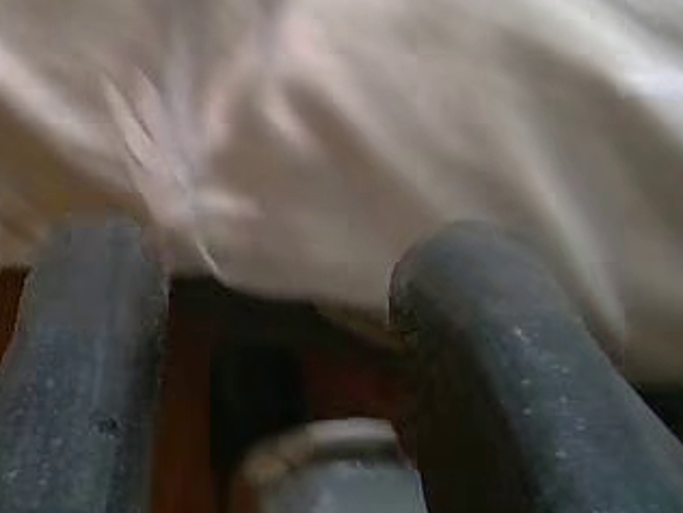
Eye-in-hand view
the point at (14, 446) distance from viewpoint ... 6.0 centimeters
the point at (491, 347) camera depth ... 7.7 centimeters
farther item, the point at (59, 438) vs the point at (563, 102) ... the point at (563, 102)
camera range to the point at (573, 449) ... 6.6 centimeters
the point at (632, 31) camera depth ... 24.0 centimeters
